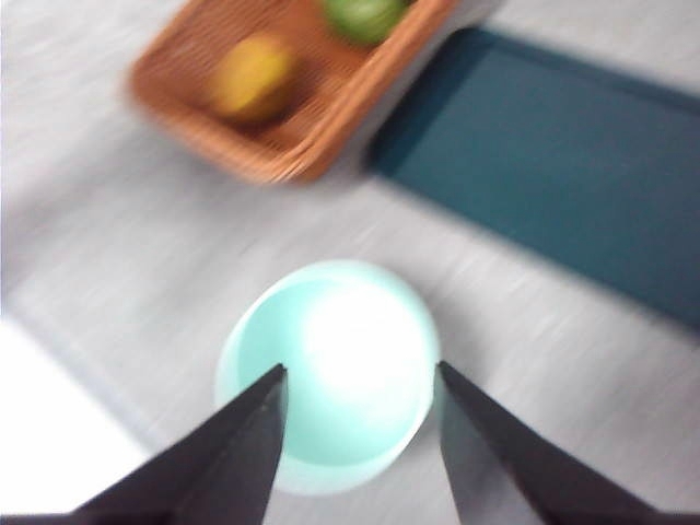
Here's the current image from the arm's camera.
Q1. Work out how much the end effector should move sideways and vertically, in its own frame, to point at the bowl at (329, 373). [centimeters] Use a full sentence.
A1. The sideways and vertical offset from the gripper's axis to the bowl at (329, 373) is 2.0 cm to the left and 11.3 cm down.

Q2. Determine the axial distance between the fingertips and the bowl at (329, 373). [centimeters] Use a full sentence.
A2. For the fingertips to be even with the bowl at (329, 373), the arm must advance 17.0 cm.

